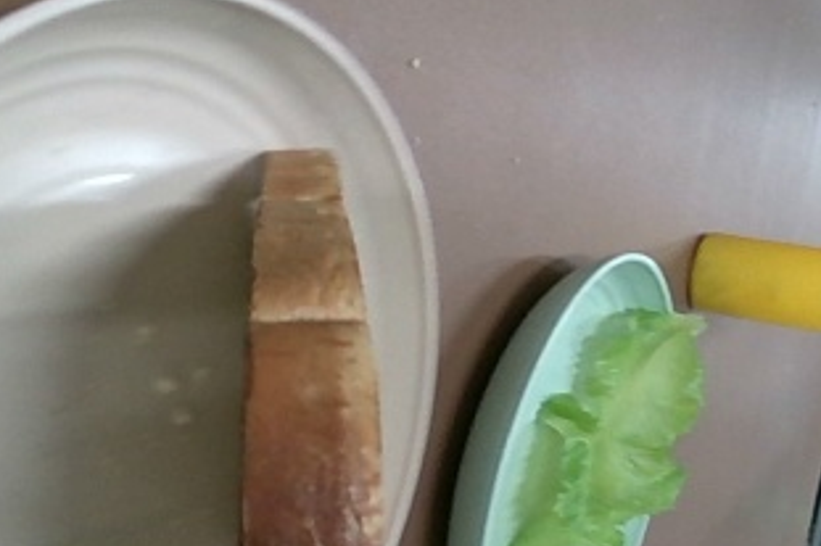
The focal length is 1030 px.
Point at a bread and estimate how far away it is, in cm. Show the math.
Location: (310, 423)
Endpoints: (244, 436), (378, 436)
Span in the image = 378 − 244 = 134 px
Physical span ≈ 1.7 cm
Distance from the camera = focal length × physical span ÷ span in the image = 1030 × 1.7 ÷ 134 = 13.1 cm
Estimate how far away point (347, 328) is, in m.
0.144
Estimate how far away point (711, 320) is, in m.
0.694
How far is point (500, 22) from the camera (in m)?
0.360
